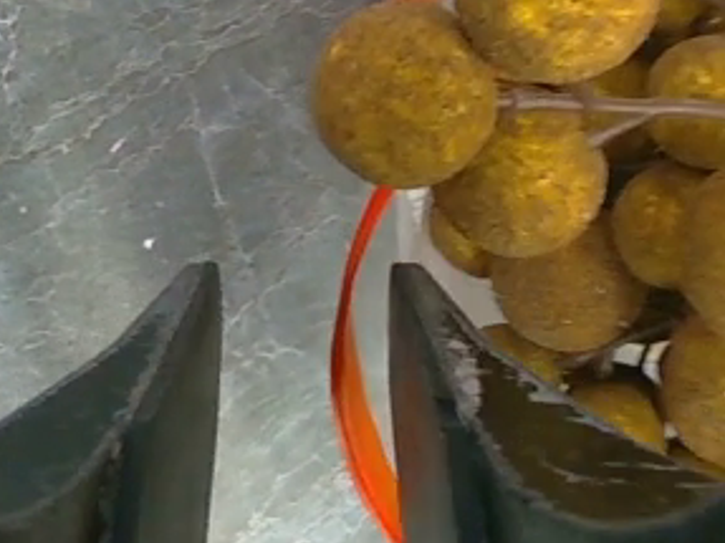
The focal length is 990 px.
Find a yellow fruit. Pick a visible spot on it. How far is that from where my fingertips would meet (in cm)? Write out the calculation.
Where the fingertips would meet: at (300, 285), depth: about 14.9 cm
Yellow fruit: at (405, 97), depth: about 10.5 cm
Ahead = object depth - fingertip depth = 10.5 - 14.9 = -4.4 cm
Right of the fingertips: about 1.2 cm
Down from the fingertips: about -2.6 cm
Straight-line distance = sqrt(ahead^2 + right^2 + down^2) = sqrt((-4.4)^2 + 1.2^2 + (-2.6)^2) = 5.2 cm
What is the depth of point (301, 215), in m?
0.282
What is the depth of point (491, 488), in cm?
7.3
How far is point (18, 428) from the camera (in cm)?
8.8
